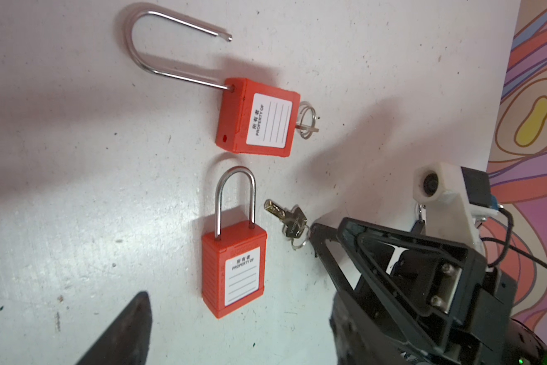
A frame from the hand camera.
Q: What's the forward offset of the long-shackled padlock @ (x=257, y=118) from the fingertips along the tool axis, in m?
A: approximately 0.088 metres
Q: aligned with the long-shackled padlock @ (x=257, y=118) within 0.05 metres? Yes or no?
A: yes
